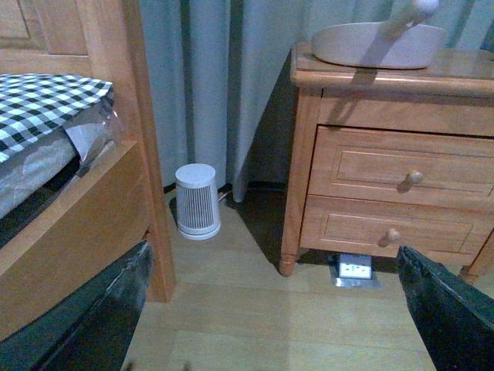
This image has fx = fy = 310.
Suppose the lens faces north horizontally: is the dustpan more to the east or west of the image centre? east
If this photo were flipped upside down, would the dustpan appear below the floor power socket? yes
If a depth cutoff kept only the closer of the dustpan and the floor power socket, would the dustpan be cut out? no
